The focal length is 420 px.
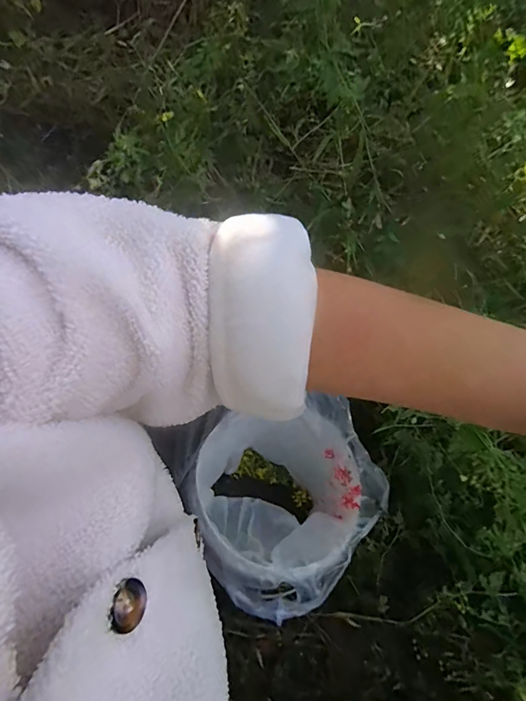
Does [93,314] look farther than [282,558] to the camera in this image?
No

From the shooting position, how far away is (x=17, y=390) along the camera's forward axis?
0.167 m

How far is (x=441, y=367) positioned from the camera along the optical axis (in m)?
0.202

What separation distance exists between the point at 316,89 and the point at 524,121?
0.599 metres

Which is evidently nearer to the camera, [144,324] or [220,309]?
[144,324]

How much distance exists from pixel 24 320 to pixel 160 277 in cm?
6.6

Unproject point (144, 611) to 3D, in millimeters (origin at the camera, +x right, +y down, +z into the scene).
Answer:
(-64, 141, 227)

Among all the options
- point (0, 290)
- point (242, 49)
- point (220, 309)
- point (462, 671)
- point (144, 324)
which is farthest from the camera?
point (242, 49)

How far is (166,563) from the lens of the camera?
25.5 centimetres

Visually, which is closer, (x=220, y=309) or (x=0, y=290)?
(x=0, y=290)

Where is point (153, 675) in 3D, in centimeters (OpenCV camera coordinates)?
(-5.8, 17.1, 22.1)

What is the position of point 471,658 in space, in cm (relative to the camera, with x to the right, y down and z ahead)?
(24.1, 35.5, 48.6)

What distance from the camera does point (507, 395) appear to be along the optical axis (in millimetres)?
193

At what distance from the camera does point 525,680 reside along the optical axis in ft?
1.411

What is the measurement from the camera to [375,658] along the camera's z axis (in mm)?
561

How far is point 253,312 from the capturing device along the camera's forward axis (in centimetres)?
21.6

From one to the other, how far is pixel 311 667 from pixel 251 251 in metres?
0.628

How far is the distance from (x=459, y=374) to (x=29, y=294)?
0.194 meters

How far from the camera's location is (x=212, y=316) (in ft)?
0.735

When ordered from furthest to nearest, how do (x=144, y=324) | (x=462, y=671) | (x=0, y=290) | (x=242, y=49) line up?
(x=242, y=49) > (x=462, y=671) > (x=144, y=324) > (x=0, y=290)

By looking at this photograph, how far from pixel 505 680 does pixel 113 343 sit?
0.547 metres

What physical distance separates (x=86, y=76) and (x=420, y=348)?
1.239 meters

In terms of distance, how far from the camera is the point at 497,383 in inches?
7.58
